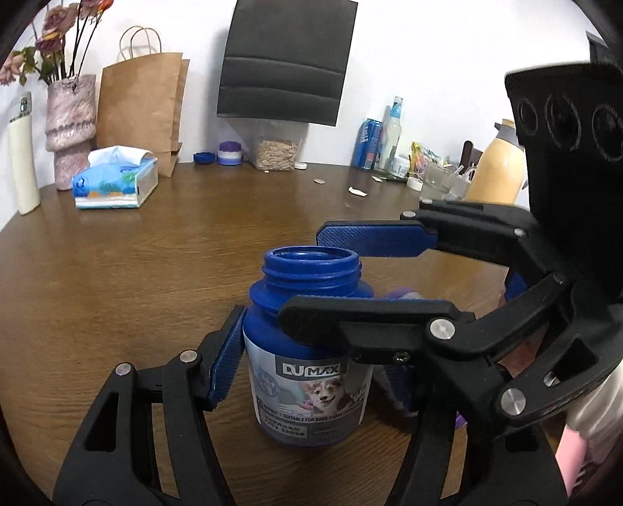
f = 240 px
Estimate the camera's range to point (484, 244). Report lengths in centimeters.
~10.1 centimeters
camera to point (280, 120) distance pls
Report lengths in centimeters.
~47.3 centimeters
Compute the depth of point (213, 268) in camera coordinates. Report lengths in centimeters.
~22.9 centimeters
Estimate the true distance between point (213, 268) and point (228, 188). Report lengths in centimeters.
~21.5 centimeters
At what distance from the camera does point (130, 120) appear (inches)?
~12.9 inches
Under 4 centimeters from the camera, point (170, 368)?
nope
